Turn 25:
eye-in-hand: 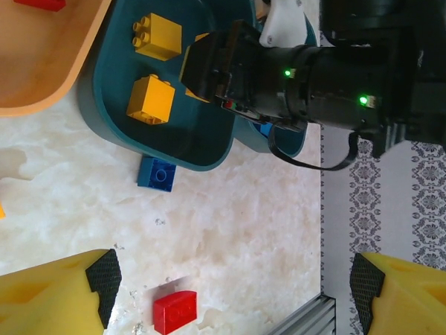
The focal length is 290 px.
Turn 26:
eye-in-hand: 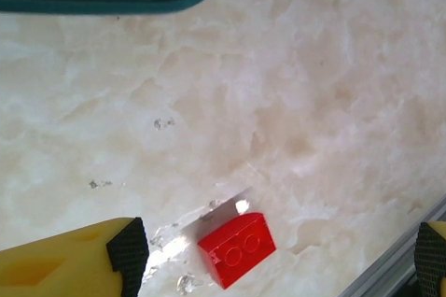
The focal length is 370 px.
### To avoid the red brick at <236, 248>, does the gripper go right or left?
right

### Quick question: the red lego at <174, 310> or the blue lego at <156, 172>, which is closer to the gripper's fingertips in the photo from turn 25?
blue lego

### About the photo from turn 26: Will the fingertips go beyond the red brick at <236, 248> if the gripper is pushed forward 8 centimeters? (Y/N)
N.

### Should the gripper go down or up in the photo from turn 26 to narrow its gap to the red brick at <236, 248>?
down

